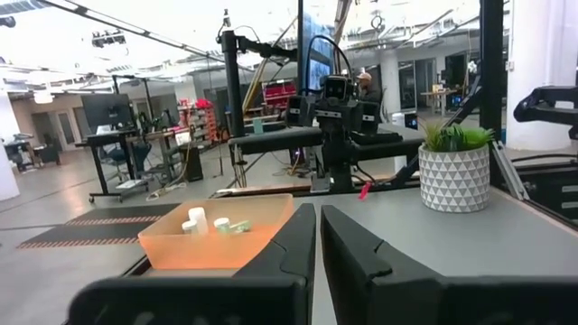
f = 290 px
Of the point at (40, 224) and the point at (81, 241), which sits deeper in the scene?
The point at (40, 224)
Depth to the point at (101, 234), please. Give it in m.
2.16 m
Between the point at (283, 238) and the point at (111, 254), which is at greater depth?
The point at (111, 254)
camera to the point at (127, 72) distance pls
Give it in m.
3.96 m
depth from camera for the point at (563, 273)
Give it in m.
0.32 m
